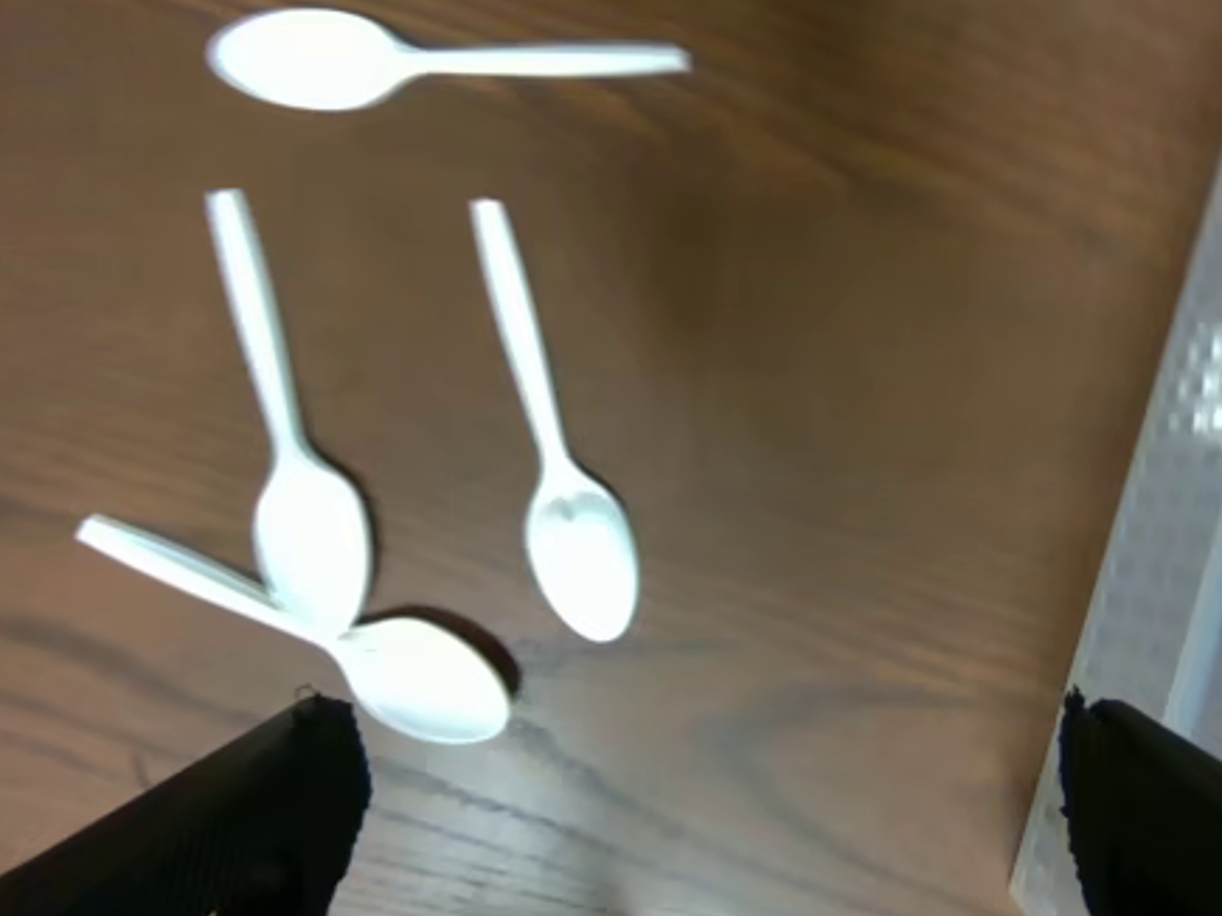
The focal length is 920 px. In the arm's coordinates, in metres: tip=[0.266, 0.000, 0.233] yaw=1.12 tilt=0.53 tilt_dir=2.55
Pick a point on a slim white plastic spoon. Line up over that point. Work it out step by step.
Slim white plastic spoon: at (425, 681)
Where the gripper would land: (646, 561)
Error right in the picture ≈ -0.078 m
Error up in the picture ≈ -0.042 m
Picture right, in the arm's axes = (cos(yaw), sin(yaw)) = (cos(1.12), sin(1.12)) = (0.436, 0.900)
Picture up, in the arm's axes = (-sin(yaw), cos(yaw)) = (-0.900, 0.436)
Move = error right · picture right + error up · picture up = -0.078 · (0.436, 0.900) + (-0.042) · (-0.900, 0.436) = (0.004, -0.089) m
New position = tip + move = (0.266, 0.000) + (0.004, -0.089) = (0.270, -0.089) m
Distance to move = √(0.004² + (-0.089)²) = 0.089 m
Lined up before the move (within 0.02 m)? 0.089 ≥ 0.02, so no
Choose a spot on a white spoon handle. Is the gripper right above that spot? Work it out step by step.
White spoon handle: at (231, 223)
Where the gripper would land: (646, 561)
Error right in the picture ≈ -0.156 m
Error up in the picture ≈ 0.123 m
Picture right, in the arm's axes = (cos(yaw), sin(yaw)) = (cos(1.12), sin(1.12)) = (0.436, 0.900)
Picture up, in the arm's axes = (-sin(yaw), cos(yaw)) = (-0.900, 0.436)
Move = error right · picture right + error up · picture up = -0.156 · (0.436, 0.900) + 0.123 · (-0.900, 0.436) = (-0.179, -0.087) m
New position = tip + move = (0.266, 0.000) + (-0.179, -0.087) = (0.087, -0.087) m
Distance to move = √((-0.179)² + (-0.087)²) = 0.199 m
Lined up (within 0.02 m)? 0.199 ≥ 0.02, so no
